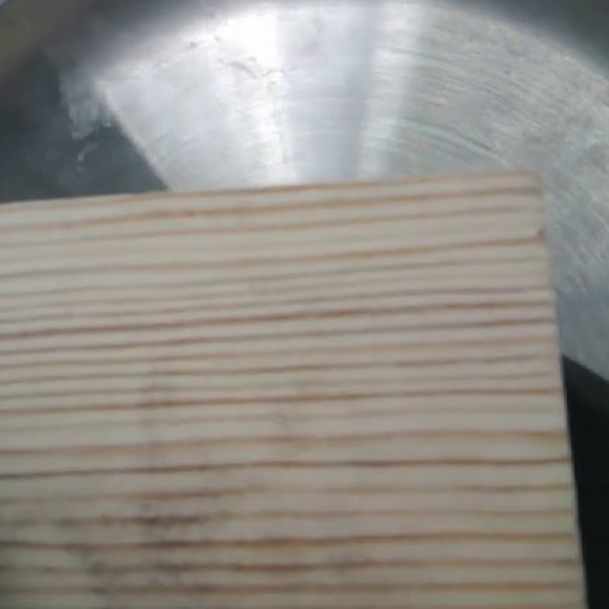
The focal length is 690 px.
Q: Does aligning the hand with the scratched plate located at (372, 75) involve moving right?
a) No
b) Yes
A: b
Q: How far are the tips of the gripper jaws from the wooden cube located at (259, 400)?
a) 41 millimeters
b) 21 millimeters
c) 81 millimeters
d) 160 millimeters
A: a
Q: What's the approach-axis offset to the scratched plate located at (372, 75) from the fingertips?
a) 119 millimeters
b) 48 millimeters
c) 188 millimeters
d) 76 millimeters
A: d
